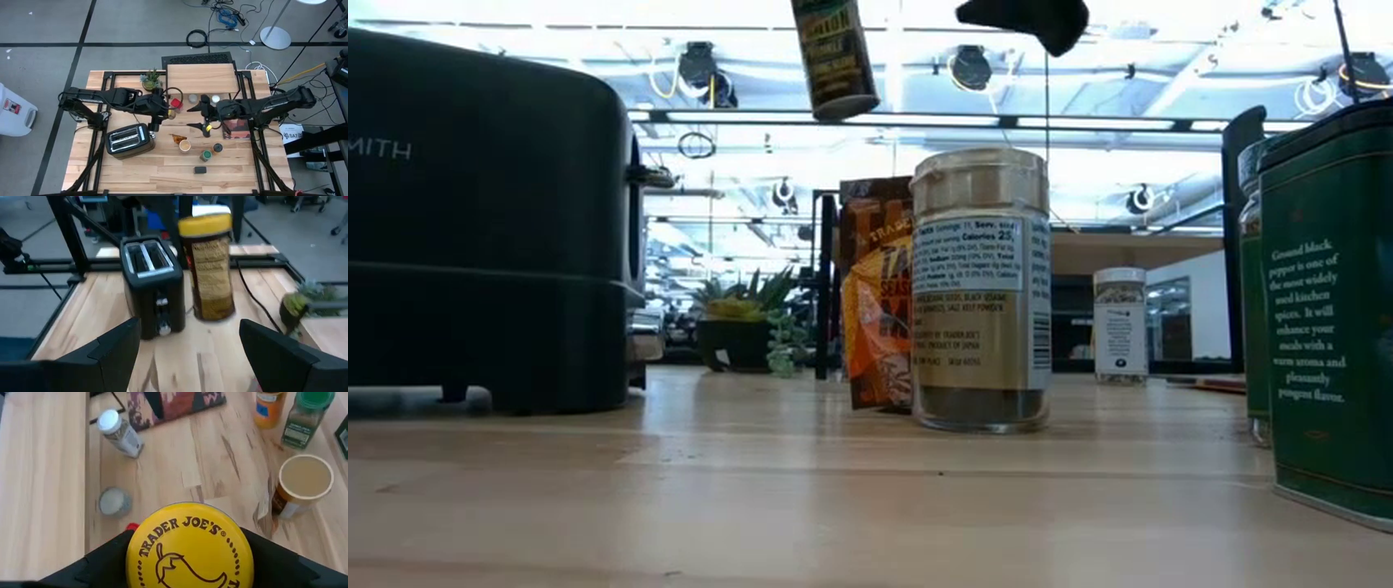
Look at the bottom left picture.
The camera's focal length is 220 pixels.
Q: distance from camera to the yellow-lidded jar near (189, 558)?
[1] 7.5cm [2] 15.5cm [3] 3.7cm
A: 1
